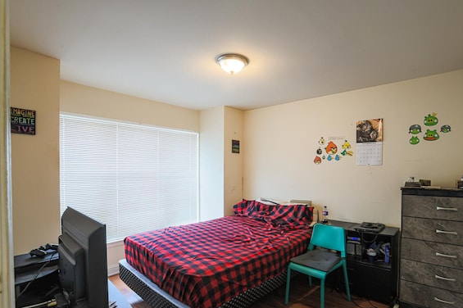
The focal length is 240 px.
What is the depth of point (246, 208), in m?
4.070
